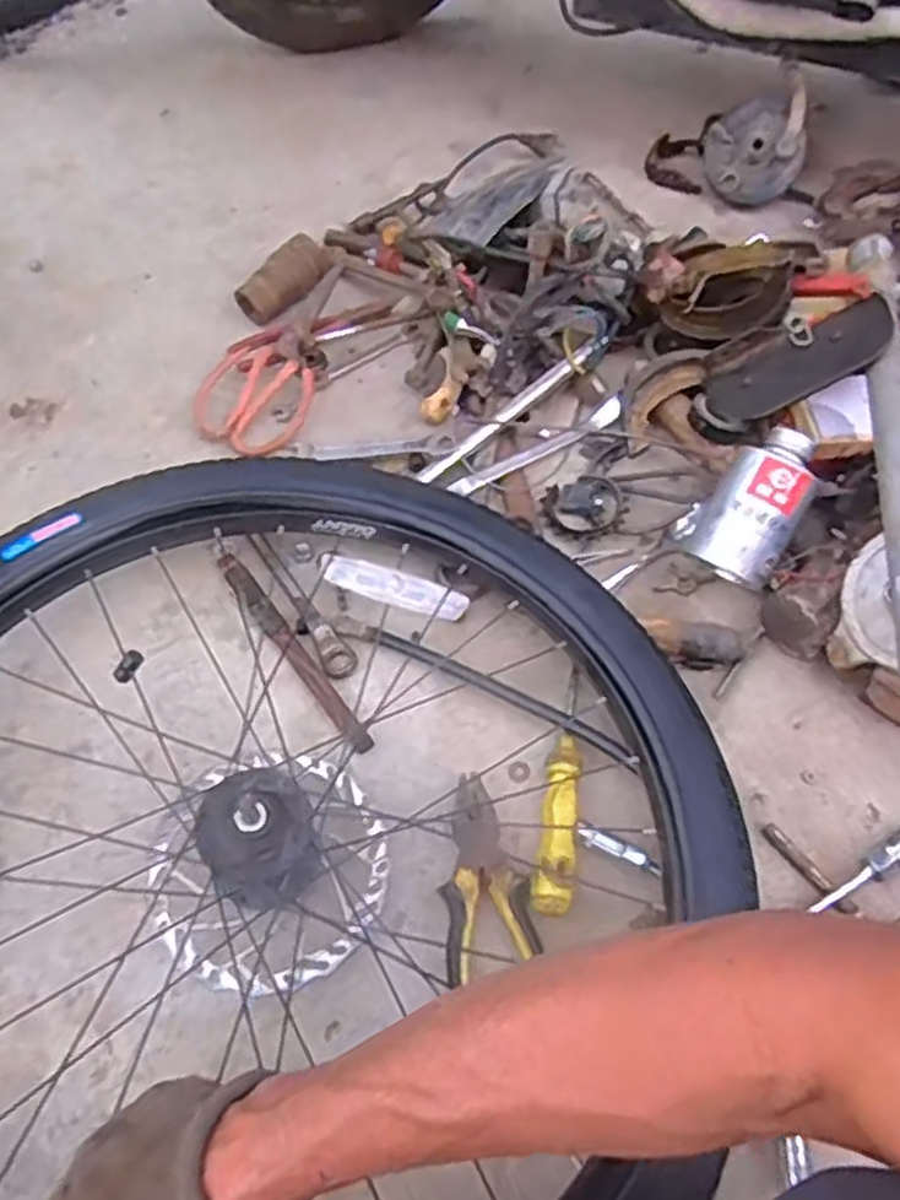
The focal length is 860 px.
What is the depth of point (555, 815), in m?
0.576
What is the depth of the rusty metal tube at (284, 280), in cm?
81.8
